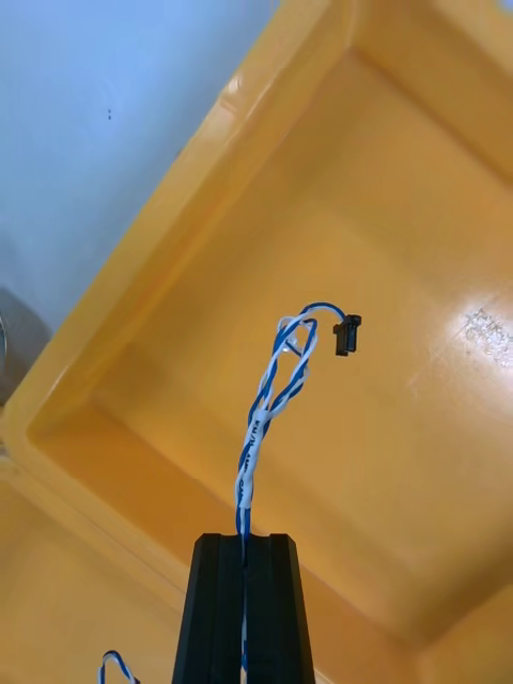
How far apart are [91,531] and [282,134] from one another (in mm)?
249

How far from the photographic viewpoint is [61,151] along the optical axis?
258 millimetres

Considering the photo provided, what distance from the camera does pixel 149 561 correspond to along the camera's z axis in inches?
9.30

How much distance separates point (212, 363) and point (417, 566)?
0.651ft

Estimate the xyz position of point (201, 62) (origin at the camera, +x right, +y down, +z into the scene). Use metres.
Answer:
(-0.026, -0.158, 0.236)

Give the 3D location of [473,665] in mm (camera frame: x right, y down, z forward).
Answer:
(150, 215, 277)

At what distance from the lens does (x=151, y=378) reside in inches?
11.10

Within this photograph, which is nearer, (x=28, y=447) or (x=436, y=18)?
(x=436, y=18)

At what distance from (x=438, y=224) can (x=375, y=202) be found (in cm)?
3.8

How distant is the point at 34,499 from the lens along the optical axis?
23.6 cm

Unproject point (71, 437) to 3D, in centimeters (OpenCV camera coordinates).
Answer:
(-10.6, 5.7, 25.2)

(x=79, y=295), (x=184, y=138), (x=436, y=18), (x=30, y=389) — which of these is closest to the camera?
(x=436, y=18)

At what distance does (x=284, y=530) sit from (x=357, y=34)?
0.988 ft

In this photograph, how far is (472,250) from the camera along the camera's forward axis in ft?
0.782

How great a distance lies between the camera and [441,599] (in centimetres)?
29.0

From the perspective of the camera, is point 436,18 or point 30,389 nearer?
point 436,18

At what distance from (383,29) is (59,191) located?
20.2 cm

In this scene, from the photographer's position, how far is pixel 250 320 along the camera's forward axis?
264mm

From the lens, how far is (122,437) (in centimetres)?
28.2

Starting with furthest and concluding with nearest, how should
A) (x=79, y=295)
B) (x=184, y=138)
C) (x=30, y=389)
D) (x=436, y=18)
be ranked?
(x=79, y=295) > (x=184, y=138) > (x=30, y=389) > (x=436, y=18)

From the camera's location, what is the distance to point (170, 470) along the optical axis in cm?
28.7

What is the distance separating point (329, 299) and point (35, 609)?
339 millimetres
